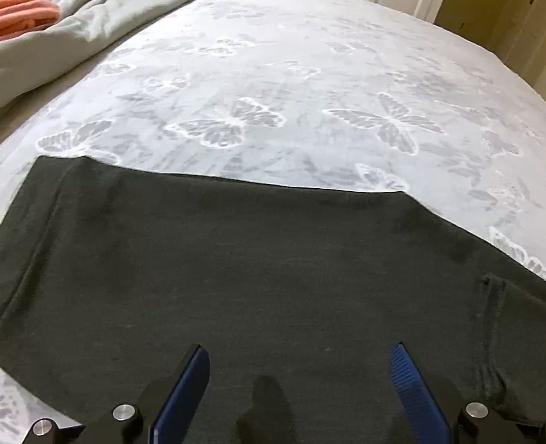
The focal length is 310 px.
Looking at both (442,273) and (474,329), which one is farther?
(442,273)

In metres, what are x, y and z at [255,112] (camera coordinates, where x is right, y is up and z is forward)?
(-0.021, 0.122, 0.331)

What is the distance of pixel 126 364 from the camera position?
0.481 feet

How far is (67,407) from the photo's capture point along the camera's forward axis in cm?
12.2

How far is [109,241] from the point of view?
0.194 m

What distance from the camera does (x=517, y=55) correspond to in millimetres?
2060

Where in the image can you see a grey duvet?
(0, 68)

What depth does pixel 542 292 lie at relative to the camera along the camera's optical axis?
8.21 inches

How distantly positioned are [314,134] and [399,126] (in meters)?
0.123

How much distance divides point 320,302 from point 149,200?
143 mm

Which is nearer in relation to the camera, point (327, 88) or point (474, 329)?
point (474, 329)

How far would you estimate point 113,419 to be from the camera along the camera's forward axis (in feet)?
0.203

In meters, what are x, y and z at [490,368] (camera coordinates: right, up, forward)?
(0.155, -0.099, 0.162)

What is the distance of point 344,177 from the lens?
0.271 meters

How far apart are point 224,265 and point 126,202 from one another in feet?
0.313

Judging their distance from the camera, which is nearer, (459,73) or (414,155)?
(414,155)

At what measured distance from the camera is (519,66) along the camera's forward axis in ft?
6.743

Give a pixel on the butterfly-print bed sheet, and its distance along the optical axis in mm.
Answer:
[325,99], 370 mm

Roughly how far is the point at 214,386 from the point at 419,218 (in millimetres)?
204
